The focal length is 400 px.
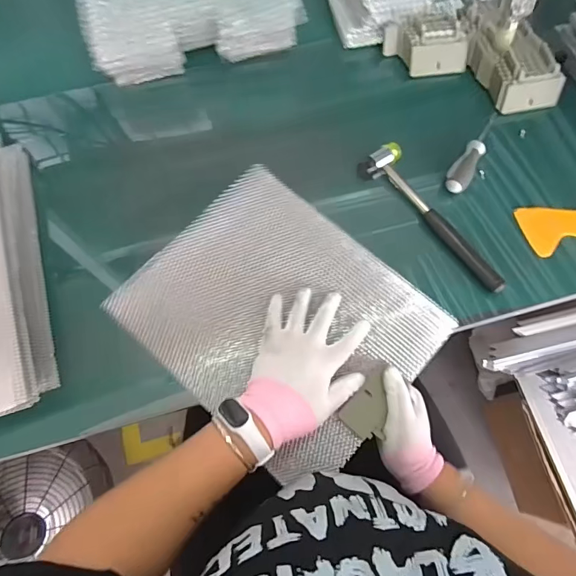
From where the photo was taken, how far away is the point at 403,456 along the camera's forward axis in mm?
426

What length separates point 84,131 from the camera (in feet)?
3.145

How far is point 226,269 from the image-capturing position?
514mm

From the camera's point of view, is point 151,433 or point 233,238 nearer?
point 233,238

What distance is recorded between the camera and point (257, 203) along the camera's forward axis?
533 millimetres

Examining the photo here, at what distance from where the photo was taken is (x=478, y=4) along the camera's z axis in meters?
0.608

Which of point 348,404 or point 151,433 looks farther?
point 151,433

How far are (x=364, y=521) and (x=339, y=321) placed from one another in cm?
24.3

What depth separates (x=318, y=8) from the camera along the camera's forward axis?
698 mm

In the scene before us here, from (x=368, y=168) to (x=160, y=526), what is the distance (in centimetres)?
46.8

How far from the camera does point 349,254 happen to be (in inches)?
20.12

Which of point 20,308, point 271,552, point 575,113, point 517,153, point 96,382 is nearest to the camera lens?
point 271,552

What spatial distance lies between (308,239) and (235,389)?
8.25 inches

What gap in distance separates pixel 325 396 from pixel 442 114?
1.731 ft

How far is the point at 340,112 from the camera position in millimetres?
761

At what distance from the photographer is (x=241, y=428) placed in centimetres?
38.2

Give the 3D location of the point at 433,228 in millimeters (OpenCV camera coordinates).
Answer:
(192, -78, 527)

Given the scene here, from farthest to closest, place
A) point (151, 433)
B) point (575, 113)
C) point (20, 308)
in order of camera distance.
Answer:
point (151, 433) > point (575, 113) > point (20, 308)

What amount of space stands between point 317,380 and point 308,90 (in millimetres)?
568

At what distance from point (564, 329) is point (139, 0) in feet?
2.606

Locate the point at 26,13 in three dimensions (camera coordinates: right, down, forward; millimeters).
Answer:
(-494, -518, 757)

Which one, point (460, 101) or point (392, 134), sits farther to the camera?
point (392, 134)

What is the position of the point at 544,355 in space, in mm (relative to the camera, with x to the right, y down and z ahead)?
(407, 107, 637)
